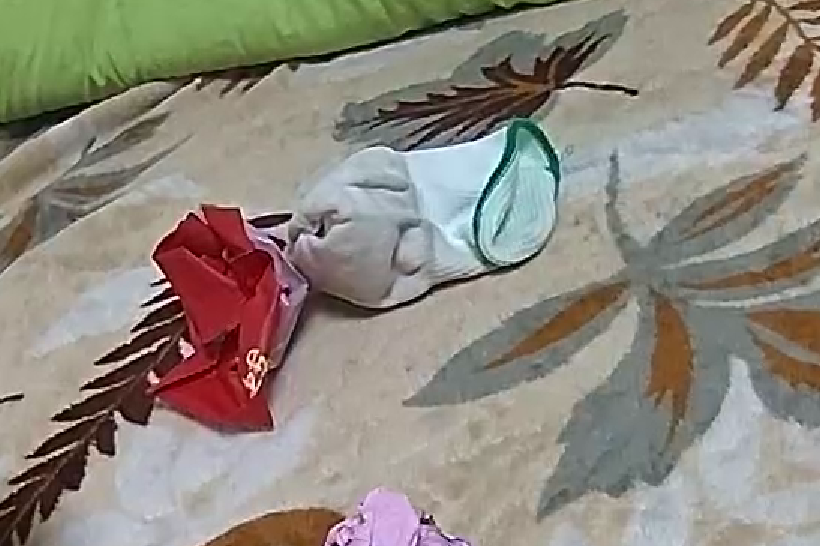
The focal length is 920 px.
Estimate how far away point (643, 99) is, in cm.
36.5
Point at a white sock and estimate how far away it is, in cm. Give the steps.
Pixel: (387, 225)
Opposite edges: (286, 244), (556, 196)
Span in the image = sqrt((556 - 286)**2 + (244 - 196)**2) = 274 px
Real span ~ 9.9 cm
Distance from the camera = focal length * real span / span in the image = 920 * 9.9 / 274 = 33.2 cm
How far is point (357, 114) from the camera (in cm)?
46.0
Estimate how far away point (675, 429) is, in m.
0.24
